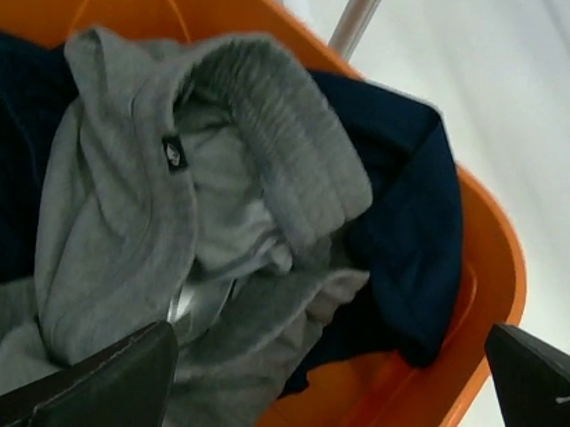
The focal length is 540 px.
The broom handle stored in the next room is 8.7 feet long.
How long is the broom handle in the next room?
8.7 feet
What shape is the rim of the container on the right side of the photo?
The rim is curved and rounded.
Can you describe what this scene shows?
An orange container holds crumpled grey and dark navy fabric, and the grey fabric has a small dark tag on it. The container sits against a pale surface, and two dark gripper fingers reach in from the lower corners.
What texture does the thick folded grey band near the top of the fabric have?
It has a ribbed texture with fine parallel lines.
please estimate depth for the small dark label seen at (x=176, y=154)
270mm from the camera.
